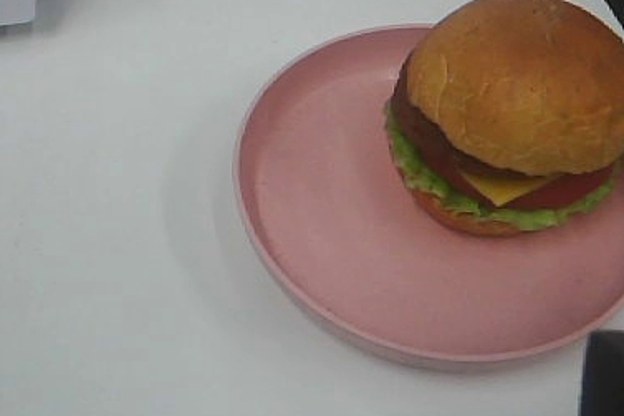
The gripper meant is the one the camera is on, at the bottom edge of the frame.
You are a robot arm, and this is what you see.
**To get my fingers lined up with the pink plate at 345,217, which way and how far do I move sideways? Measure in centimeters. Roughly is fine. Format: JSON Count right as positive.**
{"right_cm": 5}

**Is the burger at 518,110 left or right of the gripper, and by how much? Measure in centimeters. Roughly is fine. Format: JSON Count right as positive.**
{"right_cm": 12}

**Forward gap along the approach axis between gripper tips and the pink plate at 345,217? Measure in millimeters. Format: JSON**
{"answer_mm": 284}

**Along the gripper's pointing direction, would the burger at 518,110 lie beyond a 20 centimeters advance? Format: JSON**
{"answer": true}

